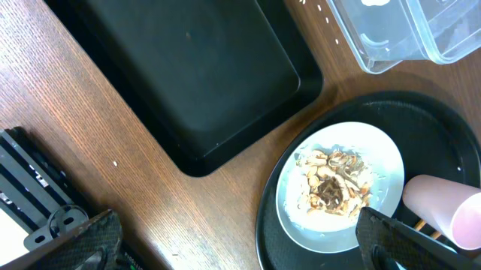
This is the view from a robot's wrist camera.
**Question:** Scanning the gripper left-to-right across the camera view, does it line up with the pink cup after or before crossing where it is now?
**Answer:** After.

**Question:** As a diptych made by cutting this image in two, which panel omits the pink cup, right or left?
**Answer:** Left.

